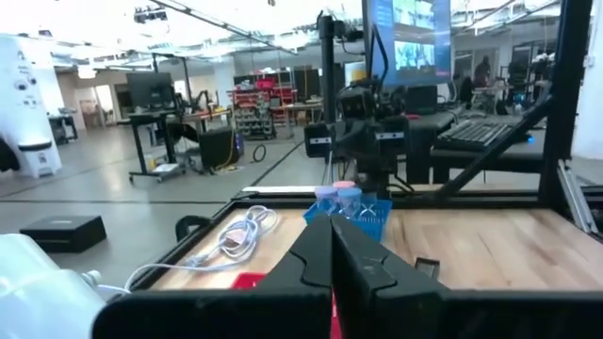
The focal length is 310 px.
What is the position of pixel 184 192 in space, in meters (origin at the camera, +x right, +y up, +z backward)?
(-1.441, -0.242, -3.655)

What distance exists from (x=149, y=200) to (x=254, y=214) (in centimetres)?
324.4

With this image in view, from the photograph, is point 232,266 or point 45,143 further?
point 45,143

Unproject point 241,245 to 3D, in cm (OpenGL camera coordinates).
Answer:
(-11.9, -13.9, -58.1)

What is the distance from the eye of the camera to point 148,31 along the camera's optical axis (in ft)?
16.033

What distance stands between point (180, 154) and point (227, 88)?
4.700ft

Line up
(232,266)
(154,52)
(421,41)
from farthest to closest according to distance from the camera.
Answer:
(154,52) → (421,41) → (232,266)

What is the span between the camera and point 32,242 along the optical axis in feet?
0.947

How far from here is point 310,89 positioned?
205.33 inches

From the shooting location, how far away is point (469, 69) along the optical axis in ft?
14.799

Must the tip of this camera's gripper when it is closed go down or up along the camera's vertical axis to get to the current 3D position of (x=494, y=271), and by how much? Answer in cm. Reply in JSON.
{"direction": "down", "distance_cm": 13.0}

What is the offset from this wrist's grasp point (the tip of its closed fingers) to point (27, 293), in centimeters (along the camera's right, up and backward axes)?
(-22.9, -7.7, -13.0)

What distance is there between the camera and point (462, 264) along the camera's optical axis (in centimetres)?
47.9

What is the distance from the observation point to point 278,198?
0.810m

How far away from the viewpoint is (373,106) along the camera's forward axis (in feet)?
1.778

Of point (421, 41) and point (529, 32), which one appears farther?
point (529, 32)

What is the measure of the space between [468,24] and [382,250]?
5339 millimetres

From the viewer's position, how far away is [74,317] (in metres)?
0.251

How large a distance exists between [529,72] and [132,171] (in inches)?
229.54

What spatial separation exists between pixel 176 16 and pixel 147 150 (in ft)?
7.242

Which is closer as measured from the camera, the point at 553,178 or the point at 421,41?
the point at 553,178

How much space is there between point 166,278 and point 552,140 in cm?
77.8

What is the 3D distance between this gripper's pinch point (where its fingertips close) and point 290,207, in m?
0.658

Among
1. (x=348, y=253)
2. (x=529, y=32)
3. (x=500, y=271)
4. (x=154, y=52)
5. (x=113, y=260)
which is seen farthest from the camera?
(x=154, y=52)

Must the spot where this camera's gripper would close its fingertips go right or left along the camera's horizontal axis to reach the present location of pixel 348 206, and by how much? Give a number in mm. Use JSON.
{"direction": "right", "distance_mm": 69}

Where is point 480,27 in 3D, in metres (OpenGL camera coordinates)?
(2.546, 2.085, -4.351)

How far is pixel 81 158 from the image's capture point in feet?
17.117
